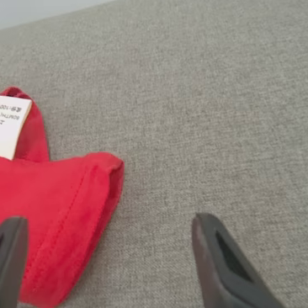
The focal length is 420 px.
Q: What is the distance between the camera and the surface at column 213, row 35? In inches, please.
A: 10.7 in.
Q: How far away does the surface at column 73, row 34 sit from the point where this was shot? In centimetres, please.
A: 32.3 cm.
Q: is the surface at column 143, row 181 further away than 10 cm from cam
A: Yes.
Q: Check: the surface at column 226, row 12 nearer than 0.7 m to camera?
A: Yes.
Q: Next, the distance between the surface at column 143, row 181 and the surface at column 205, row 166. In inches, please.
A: 1.1 in.
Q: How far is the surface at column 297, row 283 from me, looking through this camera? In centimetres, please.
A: 14.8 cm.
